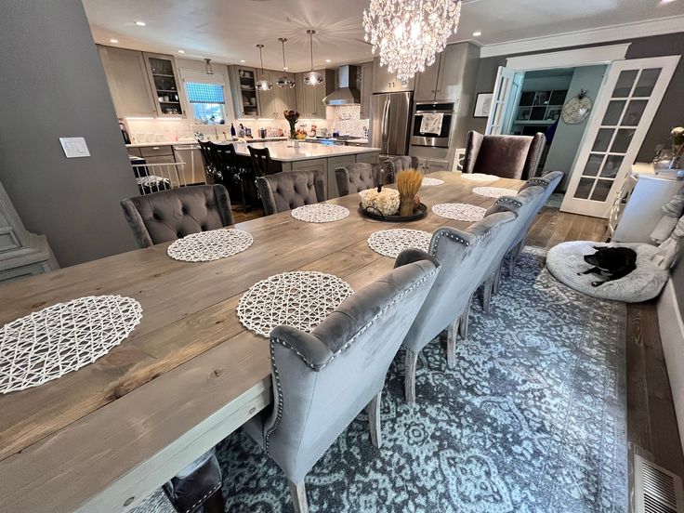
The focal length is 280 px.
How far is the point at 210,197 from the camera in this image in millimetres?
1650

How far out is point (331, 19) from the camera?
356 centimetres

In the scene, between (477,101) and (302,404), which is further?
(477,101)

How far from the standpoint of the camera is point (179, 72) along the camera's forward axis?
18.9 feet

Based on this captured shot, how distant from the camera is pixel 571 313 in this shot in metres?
2.13

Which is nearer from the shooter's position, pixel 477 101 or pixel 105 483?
pixel 105 483

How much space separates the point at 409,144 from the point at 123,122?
543cm

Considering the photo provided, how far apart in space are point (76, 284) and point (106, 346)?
1.47 ft

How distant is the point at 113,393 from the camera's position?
63cm

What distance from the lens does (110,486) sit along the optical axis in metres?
0.46

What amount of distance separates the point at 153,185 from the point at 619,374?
190 inches

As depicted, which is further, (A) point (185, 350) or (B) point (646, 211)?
(B) point (646, 211)

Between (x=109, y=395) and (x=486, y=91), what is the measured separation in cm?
594

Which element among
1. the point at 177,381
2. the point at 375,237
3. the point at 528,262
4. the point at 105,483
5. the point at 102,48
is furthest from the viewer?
the point at 102,48

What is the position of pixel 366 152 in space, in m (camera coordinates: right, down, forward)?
(0.41, -1.71, 4.59)

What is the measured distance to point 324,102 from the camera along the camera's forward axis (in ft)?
22.0

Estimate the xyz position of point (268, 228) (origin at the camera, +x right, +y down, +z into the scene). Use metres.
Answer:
(-0.42, -0.16, 1.59)

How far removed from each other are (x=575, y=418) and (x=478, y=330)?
680mm

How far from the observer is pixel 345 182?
2.52m

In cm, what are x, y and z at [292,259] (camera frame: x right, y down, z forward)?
(-22, 1, 123)

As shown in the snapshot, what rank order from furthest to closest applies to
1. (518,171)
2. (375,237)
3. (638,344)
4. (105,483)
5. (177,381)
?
(518,171)
(638,344)
(375,237)
(177,381)
(105,483)

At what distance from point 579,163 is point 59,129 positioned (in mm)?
5971

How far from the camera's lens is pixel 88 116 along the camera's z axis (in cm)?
186
